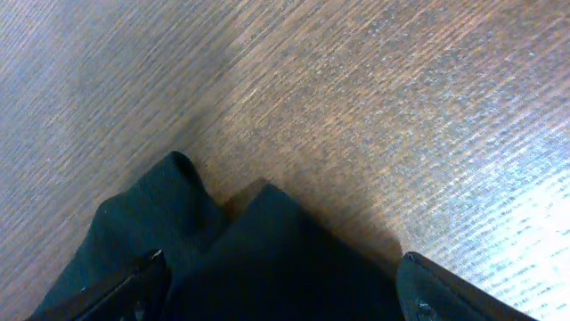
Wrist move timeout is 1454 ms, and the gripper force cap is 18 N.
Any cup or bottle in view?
No, there's no cup or bottle in view.
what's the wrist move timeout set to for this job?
The wrist move timeout is 1454 ms.
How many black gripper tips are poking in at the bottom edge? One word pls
Two
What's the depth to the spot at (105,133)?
13.9 centimetres
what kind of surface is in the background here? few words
Brownish-grey, finely ridged surface
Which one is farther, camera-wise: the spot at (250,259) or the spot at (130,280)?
The spot at (250,259)
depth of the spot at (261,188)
11.5 centimetres
